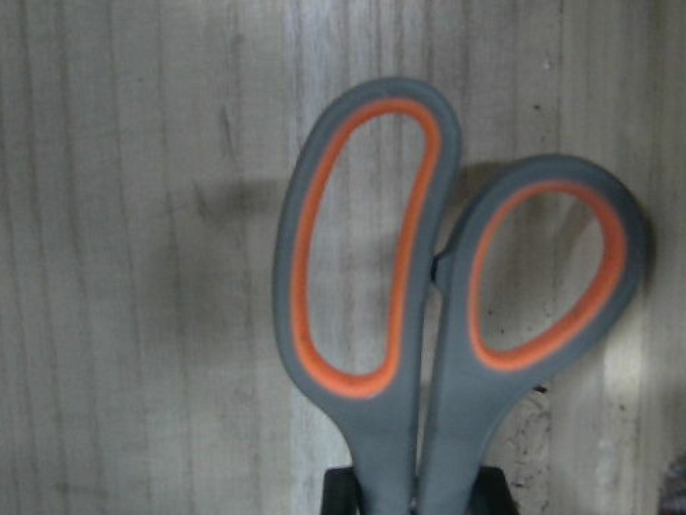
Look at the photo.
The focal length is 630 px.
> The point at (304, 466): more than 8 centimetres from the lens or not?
Yes.
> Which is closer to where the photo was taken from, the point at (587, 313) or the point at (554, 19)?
The point at (587, 313).
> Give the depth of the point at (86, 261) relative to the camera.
18.3 centimetres.
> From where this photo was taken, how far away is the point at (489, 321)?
18.2 centimetres.
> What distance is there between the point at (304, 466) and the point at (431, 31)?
13.0 centimetres.
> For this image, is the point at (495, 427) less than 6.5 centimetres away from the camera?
No.
